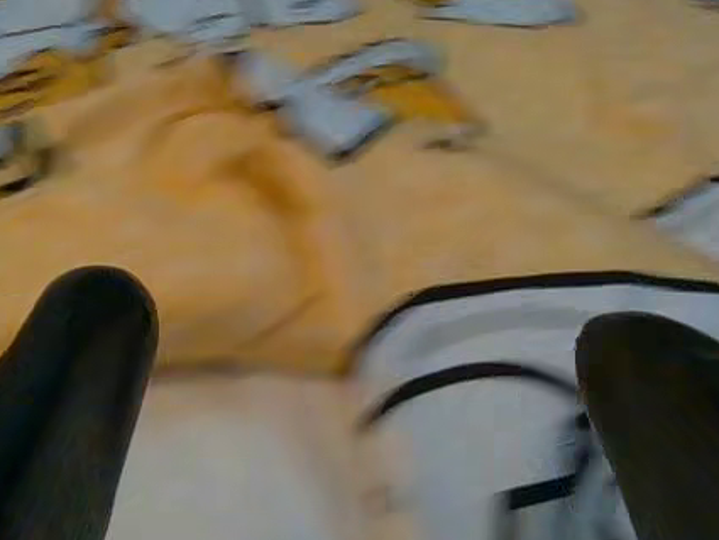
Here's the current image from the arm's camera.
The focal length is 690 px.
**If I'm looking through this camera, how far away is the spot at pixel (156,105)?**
~14.1 in.

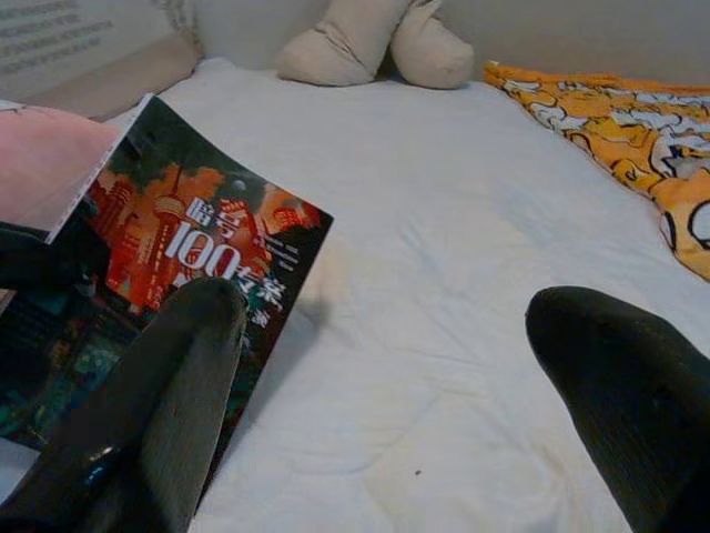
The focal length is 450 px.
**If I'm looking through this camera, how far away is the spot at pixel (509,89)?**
~42.9 in.

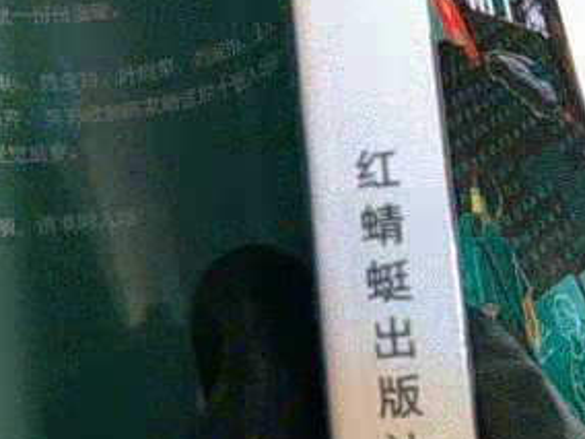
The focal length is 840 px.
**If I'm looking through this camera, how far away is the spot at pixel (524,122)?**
~6.5 in.

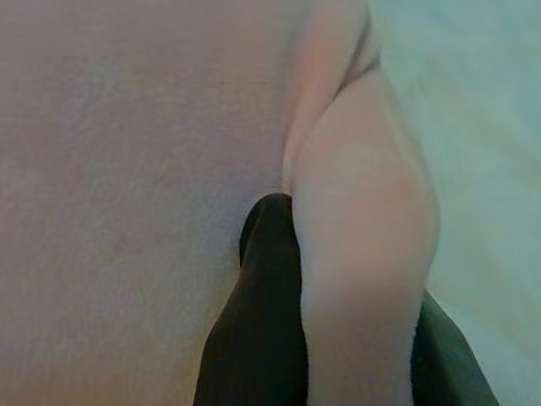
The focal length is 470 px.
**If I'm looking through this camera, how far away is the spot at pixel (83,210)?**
~3.6 in.

